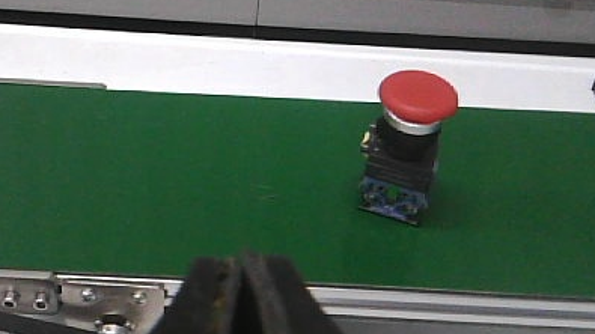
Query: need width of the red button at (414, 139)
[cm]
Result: about 3.8 cm
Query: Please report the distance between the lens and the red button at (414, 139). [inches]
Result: about 14.3 in
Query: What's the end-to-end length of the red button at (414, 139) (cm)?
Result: about 7.8 cm
